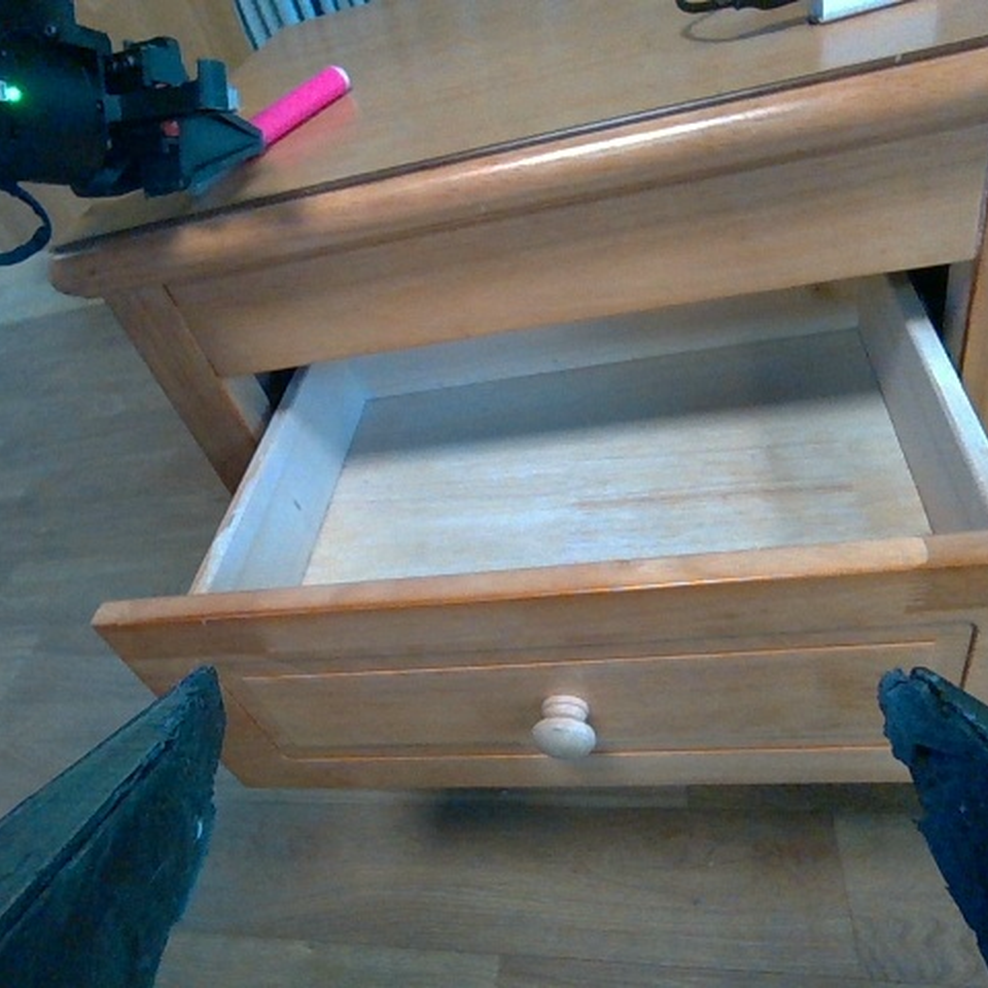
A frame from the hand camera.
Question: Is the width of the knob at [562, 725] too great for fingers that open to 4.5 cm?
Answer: no

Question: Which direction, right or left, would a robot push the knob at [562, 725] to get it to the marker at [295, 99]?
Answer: left

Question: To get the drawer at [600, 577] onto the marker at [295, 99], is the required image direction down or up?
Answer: up

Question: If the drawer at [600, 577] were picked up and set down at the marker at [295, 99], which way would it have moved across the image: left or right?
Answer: left

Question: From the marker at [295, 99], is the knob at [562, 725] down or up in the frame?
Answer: down

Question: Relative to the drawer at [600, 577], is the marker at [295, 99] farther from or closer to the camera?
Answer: farther

